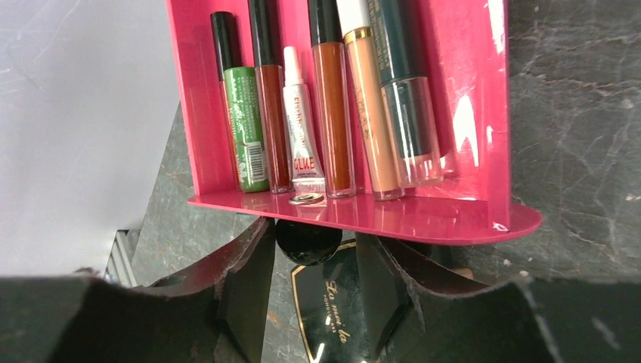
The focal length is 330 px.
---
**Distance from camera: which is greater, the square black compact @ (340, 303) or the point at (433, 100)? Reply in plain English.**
Farther: the square black compact @ (340, 303)

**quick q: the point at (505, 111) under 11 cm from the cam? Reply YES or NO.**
YES

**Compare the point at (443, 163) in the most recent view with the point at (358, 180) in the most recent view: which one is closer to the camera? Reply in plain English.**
The point at (443, 163) in the most recent view is closest.

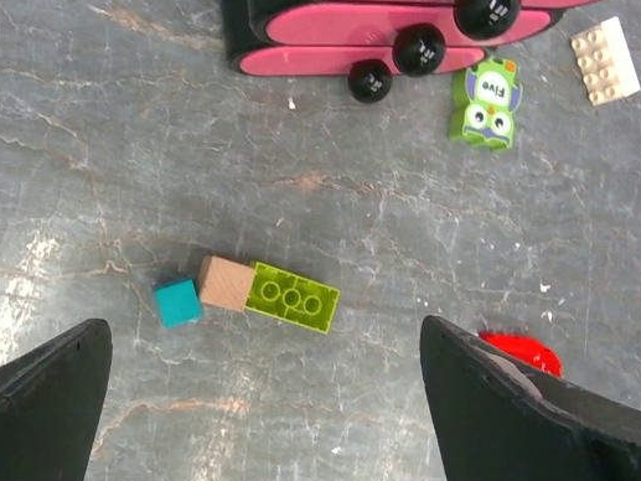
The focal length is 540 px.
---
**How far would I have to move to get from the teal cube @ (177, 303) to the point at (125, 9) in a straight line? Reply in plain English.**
Close to 19.7 cm.

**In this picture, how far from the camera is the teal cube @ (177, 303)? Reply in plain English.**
That's 33.0 cm.

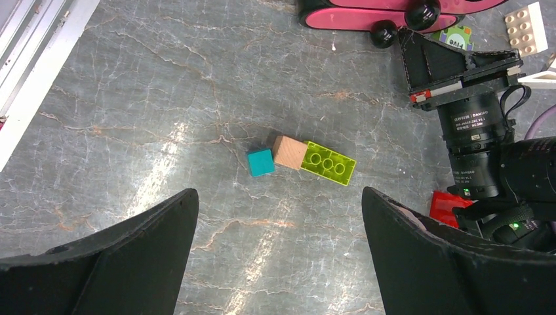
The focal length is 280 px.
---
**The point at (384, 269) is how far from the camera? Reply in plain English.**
I'd say 11.5 cm.

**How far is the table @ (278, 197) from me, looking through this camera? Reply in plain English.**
Depth: 33.4 cm.

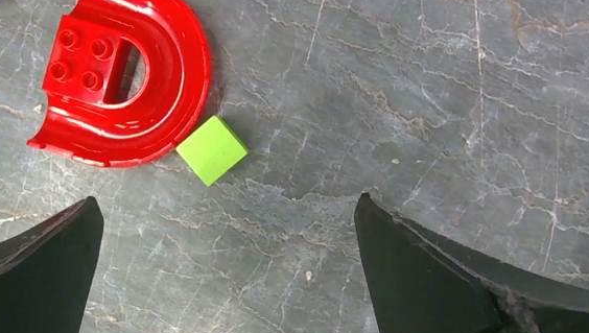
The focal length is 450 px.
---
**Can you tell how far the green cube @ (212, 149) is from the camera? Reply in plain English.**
Estimated at 20.8 cm.

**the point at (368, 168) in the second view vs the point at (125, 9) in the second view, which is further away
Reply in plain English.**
The point at (368, 168) in the second view is the more distant one.

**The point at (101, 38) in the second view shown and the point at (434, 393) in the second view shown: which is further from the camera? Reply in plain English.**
My answer is the point at (101, 38) in the second view shown.

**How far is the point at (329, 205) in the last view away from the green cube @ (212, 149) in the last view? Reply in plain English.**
It's about 7.0 cm.

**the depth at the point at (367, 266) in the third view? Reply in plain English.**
Roughly 37.1 cm.

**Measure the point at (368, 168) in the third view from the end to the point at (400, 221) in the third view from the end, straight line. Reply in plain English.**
Estimated: 4.9 cm.

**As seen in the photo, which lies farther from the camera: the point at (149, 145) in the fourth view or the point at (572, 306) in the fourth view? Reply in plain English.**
My answer is the point at (149, 145) in the fourth view.

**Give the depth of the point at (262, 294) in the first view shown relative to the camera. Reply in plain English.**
I'd say 10.4 cm.

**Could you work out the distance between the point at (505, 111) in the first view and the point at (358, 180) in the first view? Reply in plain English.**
Roughly 7.7 cm in a straight line.

